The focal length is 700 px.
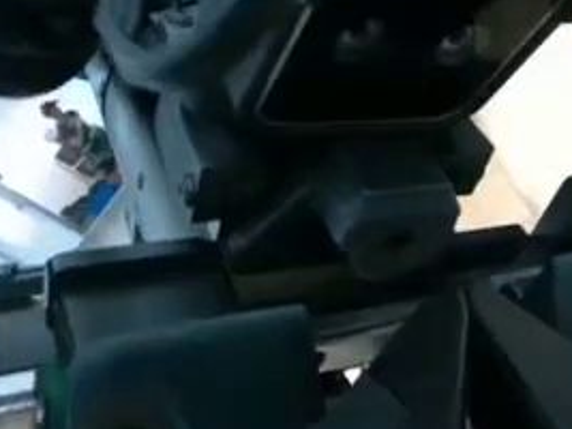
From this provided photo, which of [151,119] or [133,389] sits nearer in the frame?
[133,389]

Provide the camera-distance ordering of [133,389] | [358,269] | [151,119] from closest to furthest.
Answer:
1. [133,389]
2. [358,269]
3. [151,119]

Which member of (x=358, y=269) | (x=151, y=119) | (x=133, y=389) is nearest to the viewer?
(x=133, y=389)

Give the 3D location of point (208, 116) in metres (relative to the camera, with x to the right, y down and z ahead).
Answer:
(-0.013, -0.017, 0.127)

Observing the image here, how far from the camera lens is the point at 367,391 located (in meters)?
0.07

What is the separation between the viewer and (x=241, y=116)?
0.12 metres

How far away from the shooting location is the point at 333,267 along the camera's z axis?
5.06 inches

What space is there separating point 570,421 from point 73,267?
0.08 meters

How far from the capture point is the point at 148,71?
12.8 cm

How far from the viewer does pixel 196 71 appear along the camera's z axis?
0.12 metres

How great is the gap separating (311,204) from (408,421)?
6.5 centimetres

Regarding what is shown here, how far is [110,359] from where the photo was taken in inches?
3.86

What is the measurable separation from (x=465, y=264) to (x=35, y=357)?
3.08 inches

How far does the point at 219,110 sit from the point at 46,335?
1.81 inches

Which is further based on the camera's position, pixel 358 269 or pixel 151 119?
pixel 151 119

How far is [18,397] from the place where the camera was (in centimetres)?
11.1

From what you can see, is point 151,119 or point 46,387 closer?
point 46,387

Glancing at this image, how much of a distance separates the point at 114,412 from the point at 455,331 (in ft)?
0.15

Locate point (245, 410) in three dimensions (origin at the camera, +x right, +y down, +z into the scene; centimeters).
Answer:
(-0.5, 2.8, 10.1)

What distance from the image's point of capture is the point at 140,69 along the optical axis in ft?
0.43

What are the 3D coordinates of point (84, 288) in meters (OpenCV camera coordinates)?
(-0.031, 0.012, 0.116)

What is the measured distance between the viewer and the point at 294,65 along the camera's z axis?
0.360 ft
